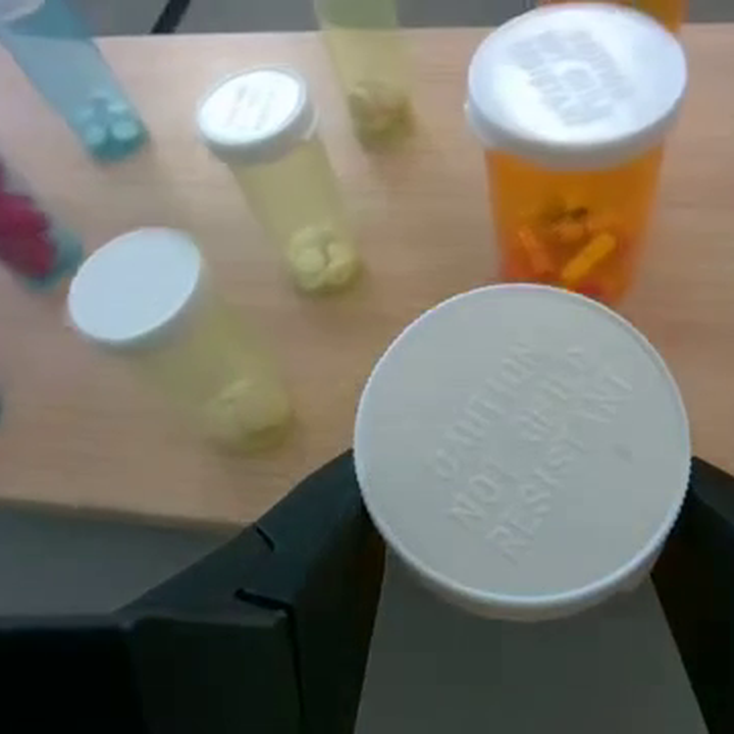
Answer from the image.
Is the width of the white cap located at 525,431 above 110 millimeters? no
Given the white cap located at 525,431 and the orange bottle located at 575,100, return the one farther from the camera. My answer is the orange bottle.
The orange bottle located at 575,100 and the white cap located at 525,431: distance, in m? My estimate is 0.072 meters.
